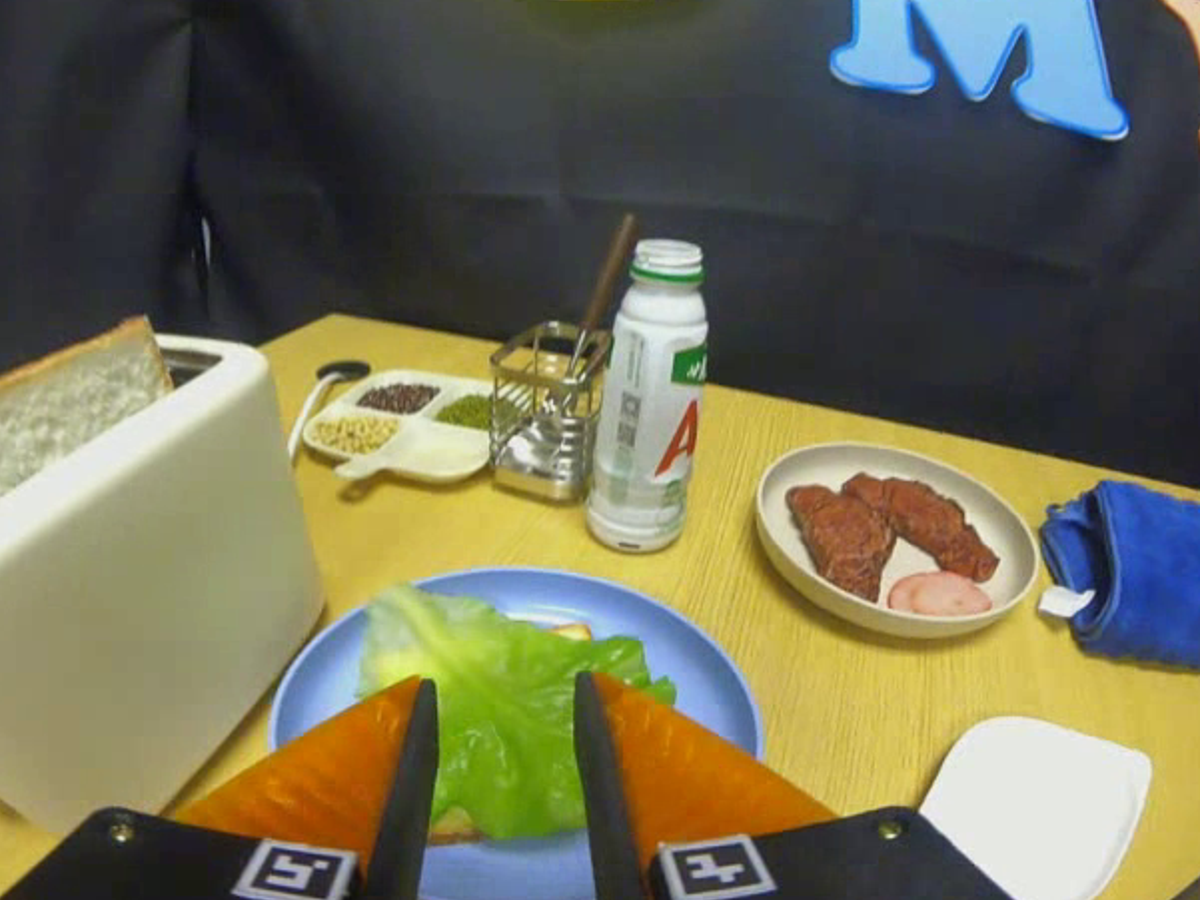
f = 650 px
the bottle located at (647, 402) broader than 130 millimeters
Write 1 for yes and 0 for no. 0
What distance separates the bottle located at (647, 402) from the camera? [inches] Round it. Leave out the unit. 14
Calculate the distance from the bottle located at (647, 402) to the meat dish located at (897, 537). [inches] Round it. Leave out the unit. 9
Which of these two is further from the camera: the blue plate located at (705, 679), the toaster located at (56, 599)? blue plate
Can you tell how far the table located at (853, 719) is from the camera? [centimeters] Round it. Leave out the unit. 26
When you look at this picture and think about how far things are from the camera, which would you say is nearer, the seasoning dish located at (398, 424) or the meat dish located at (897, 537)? meat dish
